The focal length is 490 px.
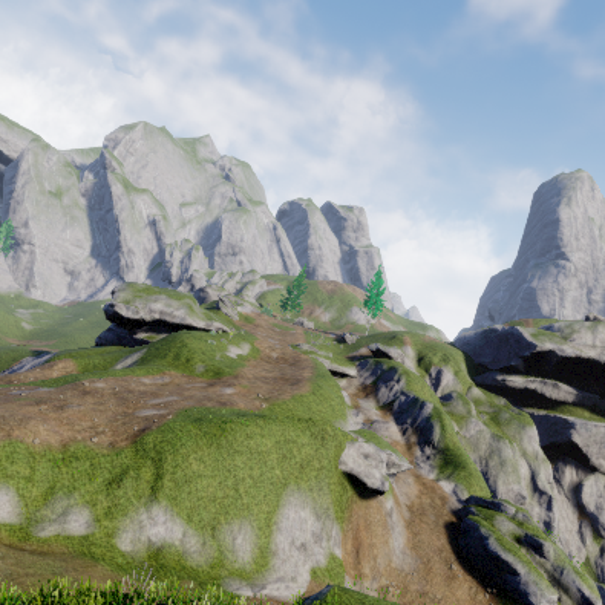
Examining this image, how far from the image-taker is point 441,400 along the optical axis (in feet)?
183

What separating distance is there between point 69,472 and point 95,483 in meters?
1.29

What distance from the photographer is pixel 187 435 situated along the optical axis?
2531 centimetres

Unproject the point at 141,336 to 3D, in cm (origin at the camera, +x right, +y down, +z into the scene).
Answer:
(-1712, 380, 5208)

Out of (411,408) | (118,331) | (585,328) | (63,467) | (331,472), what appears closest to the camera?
(63,467)

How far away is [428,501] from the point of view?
33.2m

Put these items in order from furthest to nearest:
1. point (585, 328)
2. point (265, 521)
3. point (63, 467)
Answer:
point (585, 328) > point (265, 521) > point (63, 467)

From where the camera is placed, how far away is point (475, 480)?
118ft

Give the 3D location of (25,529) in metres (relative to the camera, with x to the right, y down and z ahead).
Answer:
(-11.10, 9.15, 19.36)

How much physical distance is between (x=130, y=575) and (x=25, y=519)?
4938 millimetres

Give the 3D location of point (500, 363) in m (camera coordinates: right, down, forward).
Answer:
(25.25, 8.08, 62.46)

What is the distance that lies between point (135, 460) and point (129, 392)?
8048mm

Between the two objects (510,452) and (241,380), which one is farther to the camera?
(510,452)

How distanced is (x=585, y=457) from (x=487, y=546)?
35.0 metres

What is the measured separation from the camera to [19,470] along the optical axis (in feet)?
69.1

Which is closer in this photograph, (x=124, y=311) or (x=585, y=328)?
(x=124, y=311)

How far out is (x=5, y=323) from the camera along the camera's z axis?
3087 inches

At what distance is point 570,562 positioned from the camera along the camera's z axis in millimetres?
27698

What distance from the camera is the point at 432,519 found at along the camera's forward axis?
31.5m

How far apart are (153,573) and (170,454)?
18.6ft

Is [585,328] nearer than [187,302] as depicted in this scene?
No

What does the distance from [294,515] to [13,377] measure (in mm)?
26772

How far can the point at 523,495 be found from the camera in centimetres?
4570
